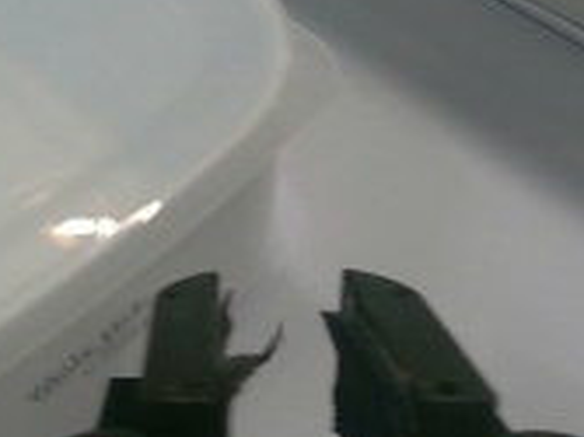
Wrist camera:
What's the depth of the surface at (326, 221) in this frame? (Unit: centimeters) 18.6 centimeters
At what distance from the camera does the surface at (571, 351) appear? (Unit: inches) 6.7 inches
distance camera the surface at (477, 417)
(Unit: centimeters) 7.7 centimeters
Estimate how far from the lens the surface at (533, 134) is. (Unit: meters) 0.201 meters
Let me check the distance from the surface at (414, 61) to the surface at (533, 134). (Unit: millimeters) 37 millimeters
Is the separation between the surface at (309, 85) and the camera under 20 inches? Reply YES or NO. YES
